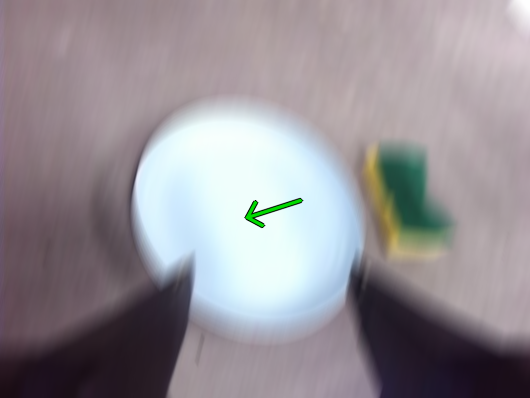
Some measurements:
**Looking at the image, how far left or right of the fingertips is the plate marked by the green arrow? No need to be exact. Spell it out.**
Left: two centimetres.

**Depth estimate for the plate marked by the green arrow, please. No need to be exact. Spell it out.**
Thirty-four centimetres.

